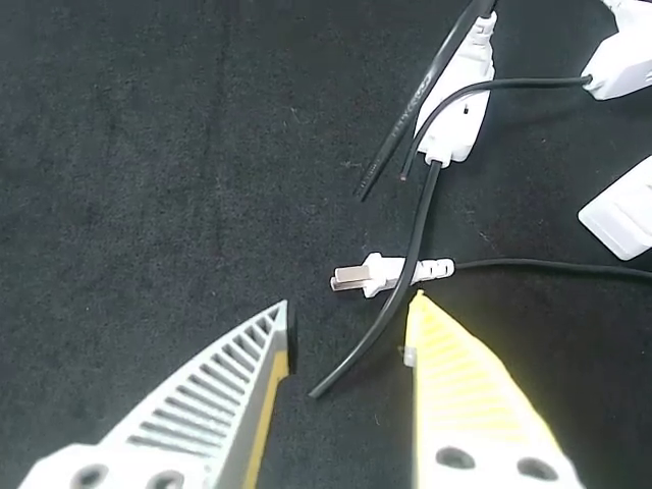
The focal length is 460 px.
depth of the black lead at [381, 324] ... 18.5cm
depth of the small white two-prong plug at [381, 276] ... 19.0cm
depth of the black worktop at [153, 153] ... 23.4cm
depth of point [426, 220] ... 21.8cm
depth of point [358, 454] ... 18.4cm
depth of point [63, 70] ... 25.2cm
